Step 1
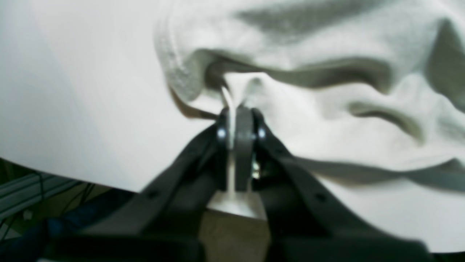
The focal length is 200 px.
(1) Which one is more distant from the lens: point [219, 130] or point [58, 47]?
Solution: point [58, 47]
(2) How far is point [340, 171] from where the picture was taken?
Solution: roughly 105 millimetres
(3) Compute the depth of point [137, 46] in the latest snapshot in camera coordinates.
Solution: roughly 123 millimetres
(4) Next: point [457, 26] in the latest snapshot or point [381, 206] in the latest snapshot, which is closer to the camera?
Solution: point [457, 26] in the latest snapshot
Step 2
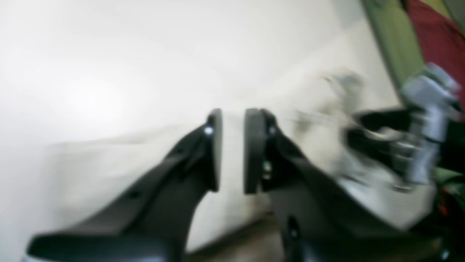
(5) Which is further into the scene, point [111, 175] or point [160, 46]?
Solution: point [160, 46]
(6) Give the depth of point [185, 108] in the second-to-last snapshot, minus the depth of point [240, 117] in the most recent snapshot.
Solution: -141 millimetres
